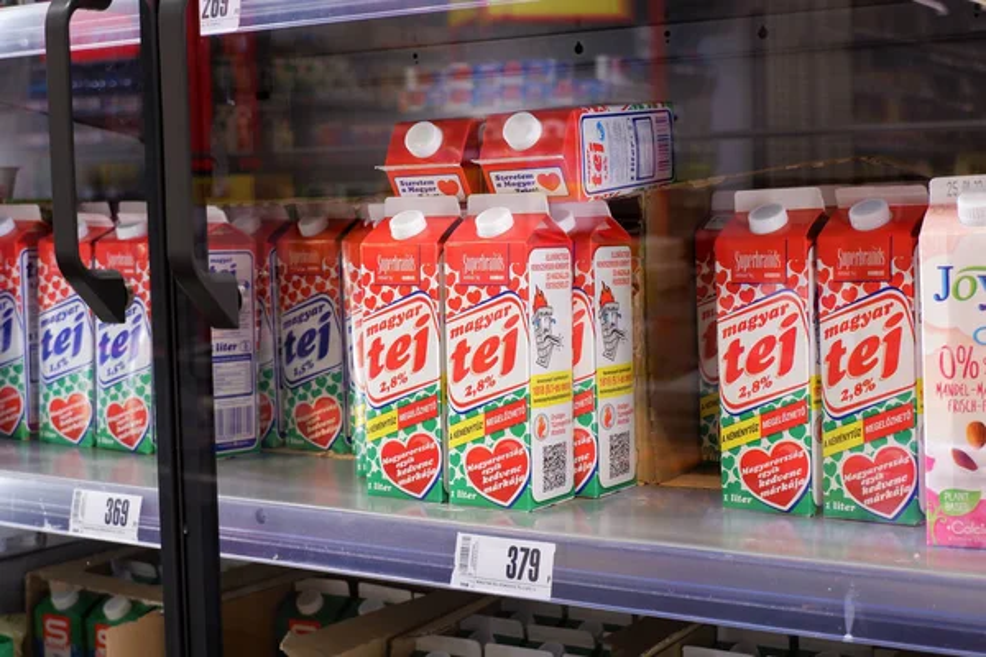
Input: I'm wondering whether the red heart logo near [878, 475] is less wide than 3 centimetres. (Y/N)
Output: N
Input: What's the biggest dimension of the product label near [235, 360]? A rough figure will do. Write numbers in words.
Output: eighteen centimetres
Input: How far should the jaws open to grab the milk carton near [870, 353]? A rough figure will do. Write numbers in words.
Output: seven centimetres
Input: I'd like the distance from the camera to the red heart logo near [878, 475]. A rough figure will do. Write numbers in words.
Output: one hundred thirty-five centimetres
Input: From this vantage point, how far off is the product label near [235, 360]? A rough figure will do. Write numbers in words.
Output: one hundred sixty-seven centimetres
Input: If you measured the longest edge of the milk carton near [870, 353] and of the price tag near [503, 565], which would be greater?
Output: the milk carton
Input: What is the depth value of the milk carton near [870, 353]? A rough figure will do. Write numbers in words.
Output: one hundred thirty-five centimetres
